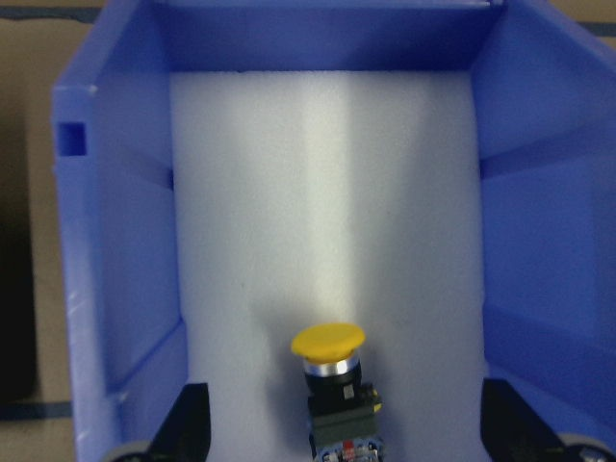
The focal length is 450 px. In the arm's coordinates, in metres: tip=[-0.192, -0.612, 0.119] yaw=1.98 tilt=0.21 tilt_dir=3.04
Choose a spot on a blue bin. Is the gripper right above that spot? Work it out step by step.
Blue bin: at (544, 77)
Going straight down, the gripper lands at: (322, 356)
Error right in the picture ≈ 0.098 m
Error up in the picture ≈ 0.125 m
Picture right, in the arm's axes = (cos(yaw), sin(yaw)) = (cos(1.98), sin(1.98)) = (-0.398, 0.917)
Picture up, in the arm's axes = (-sin(yaw), cos(yaw)) = (-0.917, -0.398)
Move = error right * picture right + error up * picture up = 0.098 * (-0.398, 0.917) + 0.125 * (-0.917, -0.398) = (-0.154, 0.040) m
Goal = tip + move = (-0.192, -0.612) + (-0.154, 0.040) = (-0.346, -0.572) m
Length of the move = sqrt((-0.154)^2 + 0.040^2) = 0.159 m
Lined up (within 0.02 m)? 0.159 >= 0.02, so no
